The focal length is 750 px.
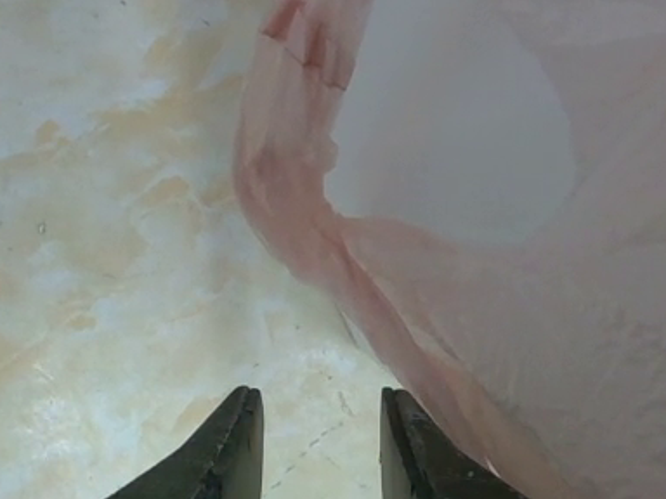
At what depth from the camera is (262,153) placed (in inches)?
9.22

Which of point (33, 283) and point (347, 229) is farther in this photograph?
point (347, 229)

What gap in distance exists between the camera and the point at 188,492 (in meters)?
0.093

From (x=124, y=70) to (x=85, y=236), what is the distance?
48 millimetres

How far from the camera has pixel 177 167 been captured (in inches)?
8.71

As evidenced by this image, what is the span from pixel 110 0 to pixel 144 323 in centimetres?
9.1

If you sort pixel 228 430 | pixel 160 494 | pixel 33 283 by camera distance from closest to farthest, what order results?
pixel 160 494, pixel 228 430, pixel 33 283

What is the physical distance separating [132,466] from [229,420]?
0.384 ft

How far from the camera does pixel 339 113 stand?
23.7 cm

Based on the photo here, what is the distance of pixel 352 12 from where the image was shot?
0.233 meters

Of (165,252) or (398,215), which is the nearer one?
(165,252)

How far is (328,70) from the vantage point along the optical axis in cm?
23.4

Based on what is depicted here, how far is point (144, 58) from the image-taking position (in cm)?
21.3

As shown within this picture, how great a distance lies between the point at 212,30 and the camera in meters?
0.219

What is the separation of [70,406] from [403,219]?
11.8cm

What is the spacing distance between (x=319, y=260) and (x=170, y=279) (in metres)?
0.049

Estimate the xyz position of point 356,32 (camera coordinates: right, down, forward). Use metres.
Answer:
(0.007, -0.066, 0.234)

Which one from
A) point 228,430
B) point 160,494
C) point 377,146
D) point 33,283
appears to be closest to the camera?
point 160,494

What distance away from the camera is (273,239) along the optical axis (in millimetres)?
241

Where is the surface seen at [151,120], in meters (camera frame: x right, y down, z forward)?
(-0.052, -0.036, 0.216)

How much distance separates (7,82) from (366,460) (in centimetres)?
16.8

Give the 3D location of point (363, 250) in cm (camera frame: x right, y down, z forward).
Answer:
(1.0, 0.1, 24.3)
